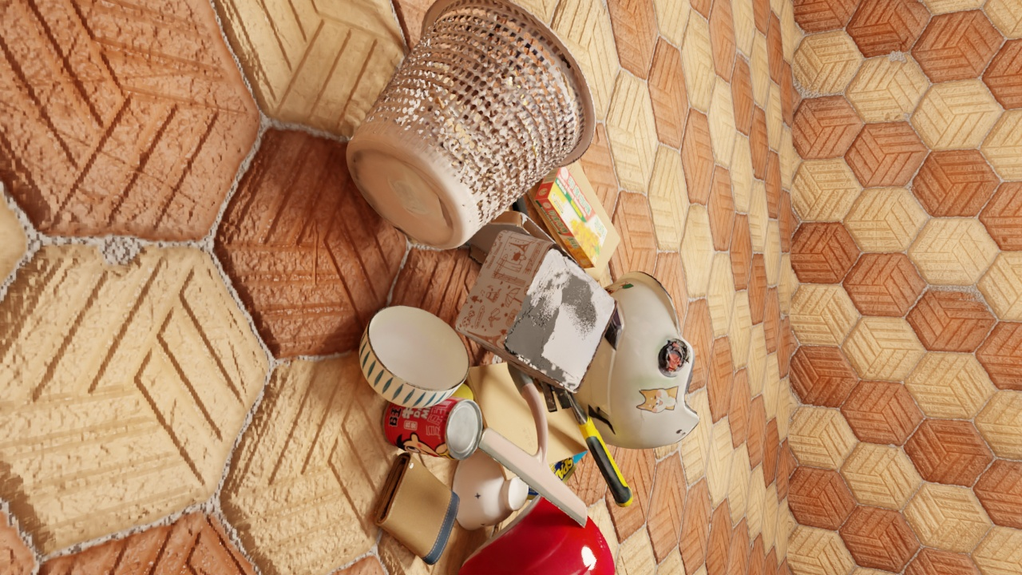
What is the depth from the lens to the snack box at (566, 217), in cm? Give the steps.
Opposite edges: (544, 179), (597, 259)
Actual size across the line of sight ≈ 14.4 cm
Apparent size = √((597 - 544)² + (259 - 179)²) = 96 px
Focal length ≈ 730 px
Distance = focal length × actual size / apparent size = 730 × 14.4 / 96 = 109.5 cm
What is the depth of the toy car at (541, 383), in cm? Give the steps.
Opposite edges: (539, 312), (553, 391)
Actual size across the line of sight ≈ 11.7 cm
Apparent size = √((553 - 539)² + (391 - 312)²) = 80 px
Distance = focal length × actual size / apparent size = 730 × 11.7 / 80 = 106.8 cm
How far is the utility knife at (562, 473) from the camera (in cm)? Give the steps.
Opposite edges: (532, 498), (583, 451)
Actual size across the line of sight ≈ 10.8 cm
Apparent size = √((583 - 532)² + (498 - 451)²) = 69 px
Distance = focal length × actual size / apparent size = 730 × 10.8 / 69 = 114.3 cm
